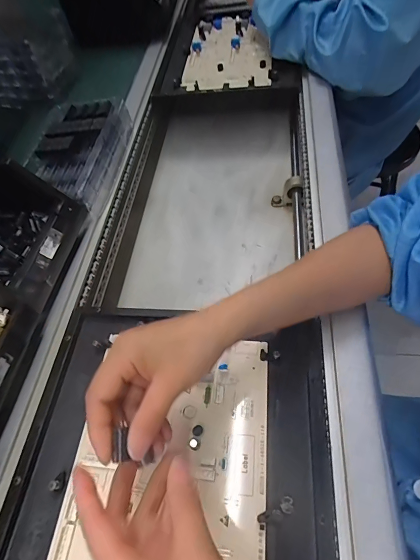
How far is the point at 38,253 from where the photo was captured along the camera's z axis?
15.02 inches

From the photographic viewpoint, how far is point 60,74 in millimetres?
631

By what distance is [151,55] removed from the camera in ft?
2.329

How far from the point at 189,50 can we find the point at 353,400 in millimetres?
736

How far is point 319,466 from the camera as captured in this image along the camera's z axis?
28.8 cm

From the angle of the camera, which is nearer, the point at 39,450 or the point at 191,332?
the point at 191,332

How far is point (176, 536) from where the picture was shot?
0.192m

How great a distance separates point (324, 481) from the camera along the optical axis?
0.926 feet

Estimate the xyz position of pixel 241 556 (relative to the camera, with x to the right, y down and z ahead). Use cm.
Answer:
(2.4, 21.4, 25.9)

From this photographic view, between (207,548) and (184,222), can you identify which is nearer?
(207,548)

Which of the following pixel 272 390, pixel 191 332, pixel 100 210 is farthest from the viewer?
pixel 100 210

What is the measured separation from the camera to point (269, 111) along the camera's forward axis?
2.047 ft

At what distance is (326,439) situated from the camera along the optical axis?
11.69 inches

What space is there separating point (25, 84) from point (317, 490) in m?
0.759

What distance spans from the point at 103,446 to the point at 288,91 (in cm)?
59.1

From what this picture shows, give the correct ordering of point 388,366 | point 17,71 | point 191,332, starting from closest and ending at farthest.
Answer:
1. point 191,332
2. point 388,366
3. point 17,71

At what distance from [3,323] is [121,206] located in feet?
0.800

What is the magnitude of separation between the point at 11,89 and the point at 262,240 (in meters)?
0.543

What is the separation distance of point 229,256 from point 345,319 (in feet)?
0.842

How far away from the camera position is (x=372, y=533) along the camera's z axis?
9.67 inches

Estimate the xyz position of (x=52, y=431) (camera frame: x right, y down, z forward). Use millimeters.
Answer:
(-157, 151, 333)

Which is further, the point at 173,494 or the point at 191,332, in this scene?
the point at 191,332

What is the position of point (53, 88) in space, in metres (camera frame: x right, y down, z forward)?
(-0.292, -0.357, 0.623)
